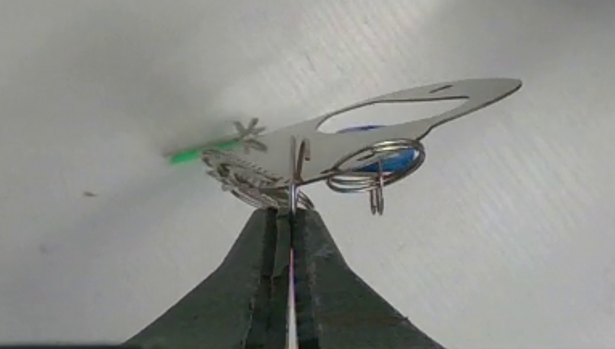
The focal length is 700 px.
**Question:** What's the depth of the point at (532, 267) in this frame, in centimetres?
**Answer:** 38.4

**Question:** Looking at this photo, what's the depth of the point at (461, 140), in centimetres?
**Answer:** 37.2

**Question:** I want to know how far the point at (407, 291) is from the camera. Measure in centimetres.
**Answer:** 37.7

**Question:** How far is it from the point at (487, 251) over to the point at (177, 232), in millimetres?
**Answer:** 166

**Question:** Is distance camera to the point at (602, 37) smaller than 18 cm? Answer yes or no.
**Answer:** No.

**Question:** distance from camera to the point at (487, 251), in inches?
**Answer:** 15.0

